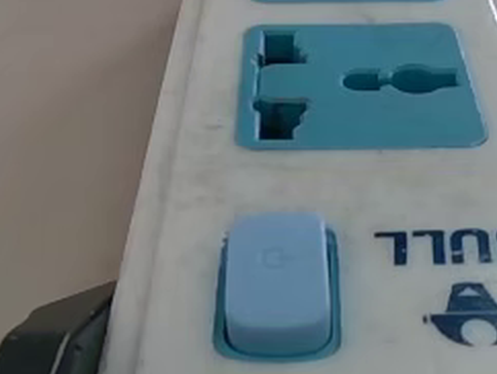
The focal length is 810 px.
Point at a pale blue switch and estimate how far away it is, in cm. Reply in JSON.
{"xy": [278, 286], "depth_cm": 8.2}
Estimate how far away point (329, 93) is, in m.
0.112
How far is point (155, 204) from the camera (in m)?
0.098
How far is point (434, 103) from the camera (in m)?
0.109
